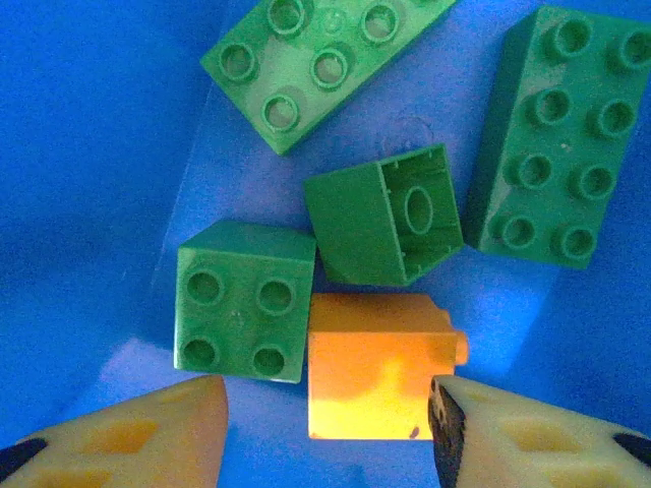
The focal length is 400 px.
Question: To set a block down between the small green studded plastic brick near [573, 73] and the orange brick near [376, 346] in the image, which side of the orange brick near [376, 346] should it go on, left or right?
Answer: Right.

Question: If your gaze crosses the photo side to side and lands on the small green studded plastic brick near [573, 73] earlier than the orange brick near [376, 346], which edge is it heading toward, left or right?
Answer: Left.

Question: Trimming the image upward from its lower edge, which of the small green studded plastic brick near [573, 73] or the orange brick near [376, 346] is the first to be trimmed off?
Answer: The orange brick.

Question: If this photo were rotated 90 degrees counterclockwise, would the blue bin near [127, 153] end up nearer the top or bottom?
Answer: Bottom.

